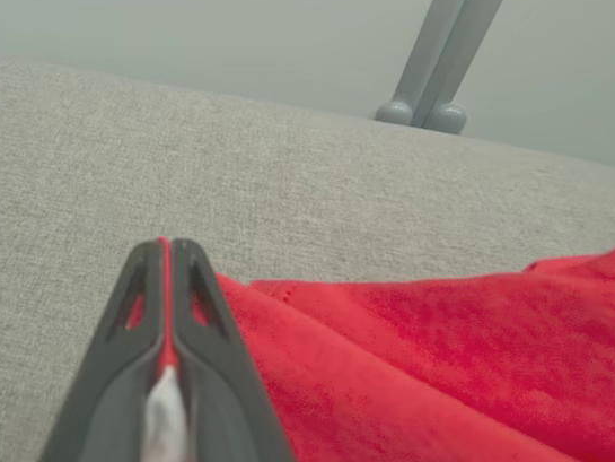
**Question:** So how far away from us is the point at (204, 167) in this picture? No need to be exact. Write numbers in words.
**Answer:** two hundred fifty-eight millimetres

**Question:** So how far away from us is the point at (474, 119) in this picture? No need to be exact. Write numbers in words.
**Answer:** seven hundred twenty-two millimetres

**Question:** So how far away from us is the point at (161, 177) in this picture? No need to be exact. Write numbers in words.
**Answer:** two hundred forty-three millimetres

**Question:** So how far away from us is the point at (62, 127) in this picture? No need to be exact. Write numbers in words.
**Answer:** two hundred fifty-nine millimetres

